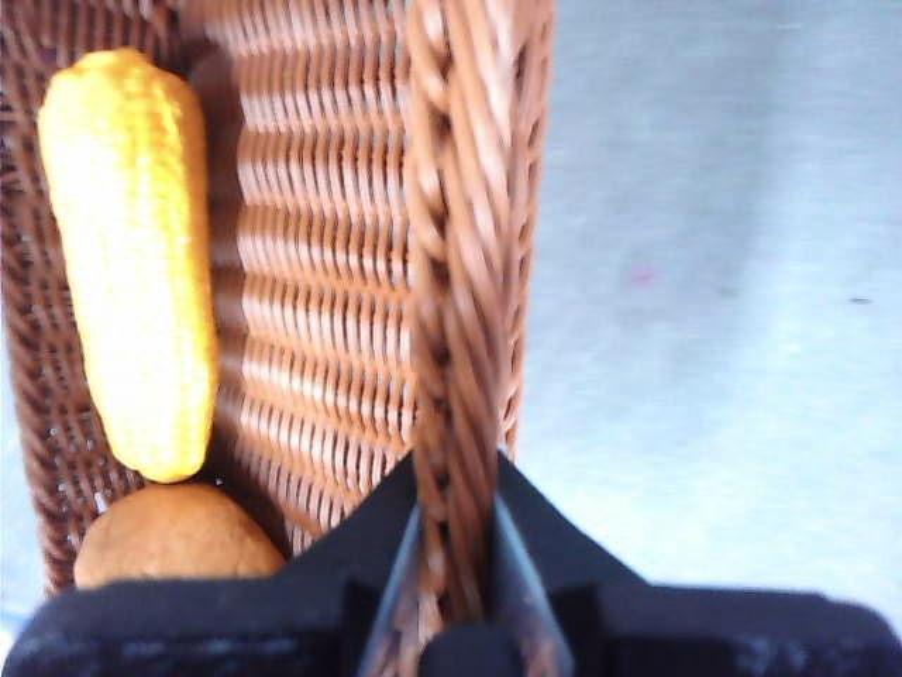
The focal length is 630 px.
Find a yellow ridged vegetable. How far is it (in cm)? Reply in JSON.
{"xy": [120, 123], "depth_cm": 18.7}
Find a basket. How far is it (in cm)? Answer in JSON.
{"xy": [374, 126], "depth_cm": 17.2}
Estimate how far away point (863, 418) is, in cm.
28.6
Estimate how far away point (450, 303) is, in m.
0.101
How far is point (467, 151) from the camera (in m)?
0.094
